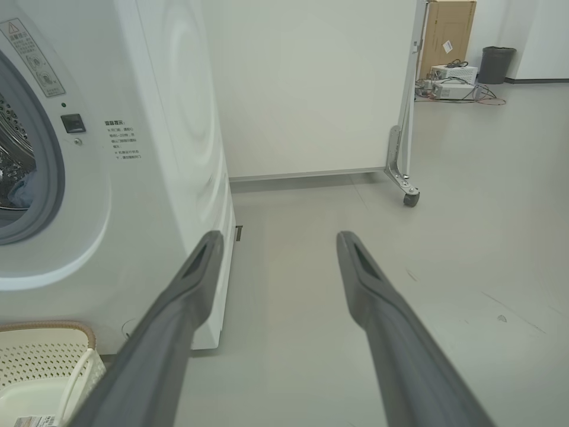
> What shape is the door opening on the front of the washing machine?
Round
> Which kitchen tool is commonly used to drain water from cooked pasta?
A colander
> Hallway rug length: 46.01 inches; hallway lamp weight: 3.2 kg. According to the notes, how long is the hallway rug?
46.01 inches
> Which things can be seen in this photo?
A front-loading washing machine, a basket, a white panel on a wheeled stand, a dark bin, a brown board or box, and some white equipment with cables, plus two gripper fingers.
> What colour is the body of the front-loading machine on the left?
White
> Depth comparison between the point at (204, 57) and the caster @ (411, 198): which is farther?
The caster @ (411, 198)
